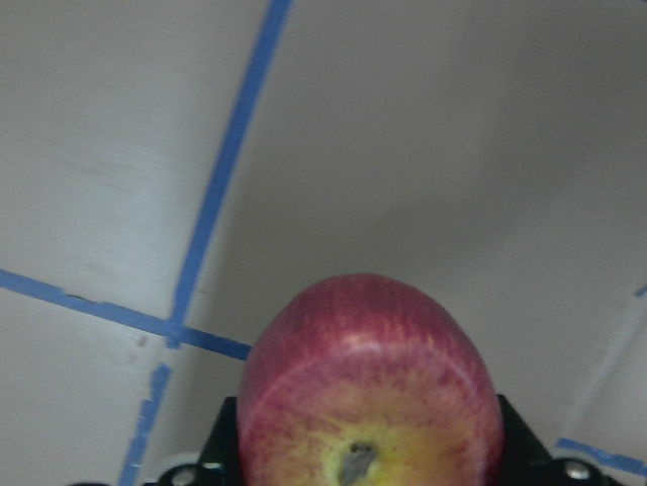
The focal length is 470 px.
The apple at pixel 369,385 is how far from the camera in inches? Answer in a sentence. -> That's 5.3 inches.
